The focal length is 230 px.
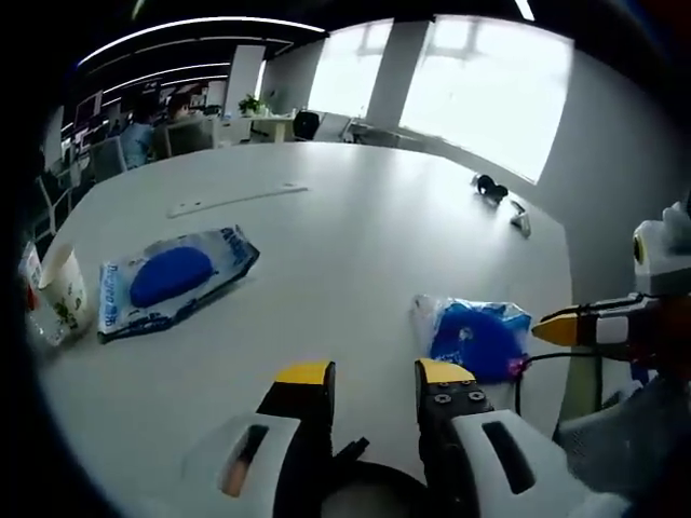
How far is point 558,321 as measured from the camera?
14.3cm

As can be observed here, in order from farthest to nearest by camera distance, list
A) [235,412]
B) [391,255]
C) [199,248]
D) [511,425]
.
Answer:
1. [391,255]
2. [199,248]
3. [235,412]
4. [511,425]

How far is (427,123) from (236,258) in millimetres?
2723

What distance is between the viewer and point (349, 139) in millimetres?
2598

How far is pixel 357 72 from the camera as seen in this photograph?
257.2 cm

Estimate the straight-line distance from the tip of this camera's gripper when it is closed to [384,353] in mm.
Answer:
79

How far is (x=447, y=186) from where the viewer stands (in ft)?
2.584

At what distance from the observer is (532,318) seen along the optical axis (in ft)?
0.911

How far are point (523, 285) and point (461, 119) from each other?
7.747ft

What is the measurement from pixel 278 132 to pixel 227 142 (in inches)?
70.29

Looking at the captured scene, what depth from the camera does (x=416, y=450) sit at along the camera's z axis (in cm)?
12.6

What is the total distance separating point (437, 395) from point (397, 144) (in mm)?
2455

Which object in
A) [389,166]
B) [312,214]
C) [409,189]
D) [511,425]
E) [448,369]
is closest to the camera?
[511,425]

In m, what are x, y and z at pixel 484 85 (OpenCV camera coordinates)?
(1.215, -1.864, 1.569)

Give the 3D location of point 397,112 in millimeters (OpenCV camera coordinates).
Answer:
(391, -1930, 2394)

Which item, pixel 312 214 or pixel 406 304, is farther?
pixel 312 214

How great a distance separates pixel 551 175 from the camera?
4.715 feet

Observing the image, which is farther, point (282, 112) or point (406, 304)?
point (282, 112)

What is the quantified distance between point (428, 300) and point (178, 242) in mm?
314

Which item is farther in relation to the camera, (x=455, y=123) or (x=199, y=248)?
(x=455, y=123)

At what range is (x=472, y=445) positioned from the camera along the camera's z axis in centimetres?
4.5

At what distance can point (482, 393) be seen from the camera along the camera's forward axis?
0.234 feet

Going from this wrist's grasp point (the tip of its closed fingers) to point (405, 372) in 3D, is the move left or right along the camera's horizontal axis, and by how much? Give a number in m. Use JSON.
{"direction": "right", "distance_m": 0.036}

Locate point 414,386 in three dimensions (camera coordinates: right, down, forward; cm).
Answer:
(4.0, 10.3, 17.3)

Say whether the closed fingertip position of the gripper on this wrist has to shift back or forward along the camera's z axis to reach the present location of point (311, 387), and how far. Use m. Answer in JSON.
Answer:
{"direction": "back", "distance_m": 0.043}

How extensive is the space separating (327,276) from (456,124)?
252.2 centimetres

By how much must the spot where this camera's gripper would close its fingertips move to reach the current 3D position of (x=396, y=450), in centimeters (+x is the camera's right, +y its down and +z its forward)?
(2.4, 8.4, 0.1)
